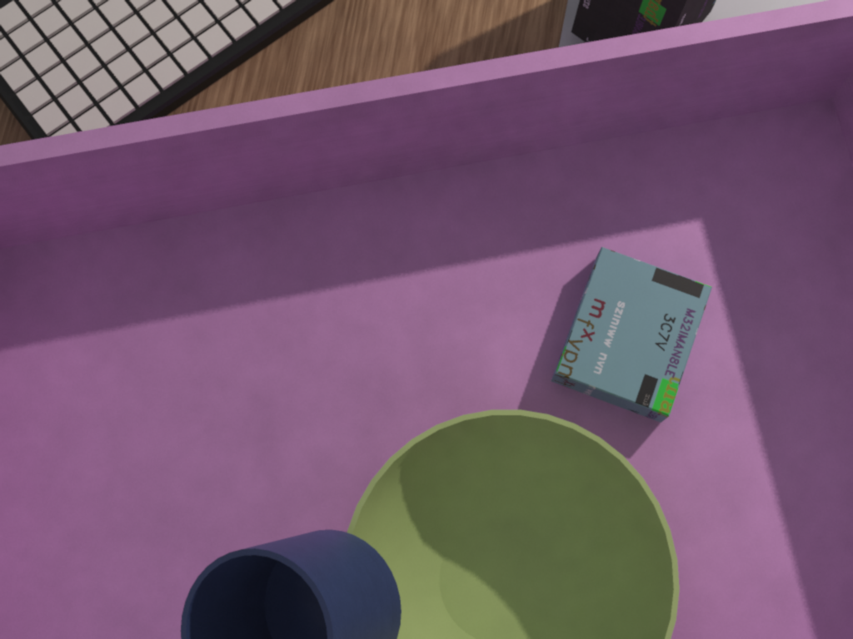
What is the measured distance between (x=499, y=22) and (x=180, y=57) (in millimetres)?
211

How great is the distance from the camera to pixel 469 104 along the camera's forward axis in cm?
65.1

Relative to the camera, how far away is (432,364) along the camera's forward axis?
705 millimetres

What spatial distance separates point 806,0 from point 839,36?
12.7cm

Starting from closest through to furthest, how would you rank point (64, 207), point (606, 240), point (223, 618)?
point (223, 618)
point (64, 207)
point (606, 240)

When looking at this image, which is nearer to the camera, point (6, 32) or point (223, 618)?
point (223, 618)

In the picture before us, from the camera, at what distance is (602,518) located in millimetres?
659

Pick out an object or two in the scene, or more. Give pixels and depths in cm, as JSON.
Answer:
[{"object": "box", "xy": [632, 334], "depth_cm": 68.6}]

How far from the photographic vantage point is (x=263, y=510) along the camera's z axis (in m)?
0.681

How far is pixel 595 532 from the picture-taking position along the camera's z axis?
66.4 centimetres

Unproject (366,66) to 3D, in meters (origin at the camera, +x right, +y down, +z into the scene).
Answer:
(-0.039, -0.168, 0.759)

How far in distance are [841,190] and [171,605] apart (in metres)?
0.488

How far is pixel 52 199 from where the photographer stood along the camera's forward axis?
2.176ft

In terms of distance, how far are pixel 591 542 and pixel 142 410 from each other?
0.915 ft

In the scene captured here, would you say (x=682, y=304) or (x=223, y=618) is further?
(x=682, y=304)

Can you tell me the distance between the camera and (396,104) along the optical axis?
2.074 feet

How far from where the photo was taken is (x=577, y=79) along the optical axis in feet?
2.123

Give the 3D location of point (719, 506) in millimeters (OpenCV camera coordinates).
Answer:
(174, 111, 685)
